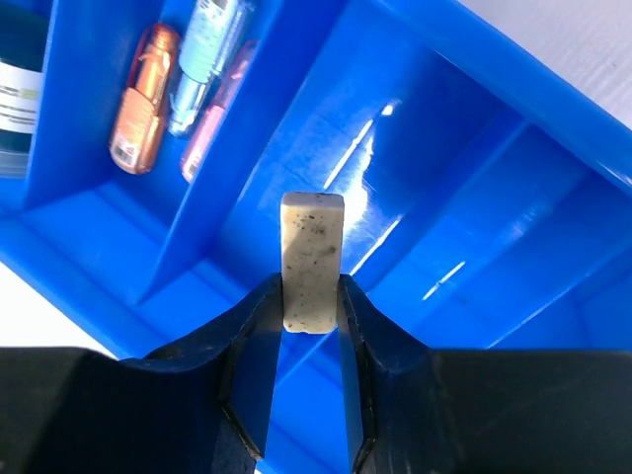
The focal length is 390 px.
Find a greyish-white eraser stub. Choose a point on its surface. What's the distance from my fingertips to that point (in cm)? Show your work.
Where the fingertips would meet: pixel (309, 284), depth ≈ 14.9 cm
Greyish-white eraser stub: pixel (312, 216), depth ≈ 12.5 cm
Ahead = object depth − fingertip depth = 12.5 − 14.9 = -2.4 cm
Right of the fingertips ≈ 0.2 cm
Down from the fingertips ≈ -2.5 cm
Total distance = √(ahead² + right² + down²) = √((-2.4)² + 0.2² + (-2.5)²) = 3.5 cm
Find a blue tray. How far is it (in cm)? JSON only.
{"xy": [330, 120], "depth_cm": 19.0}
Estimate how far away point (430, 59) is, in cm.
16.5
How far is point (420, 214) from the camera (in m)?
0.194
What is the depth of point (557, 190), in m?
0.169
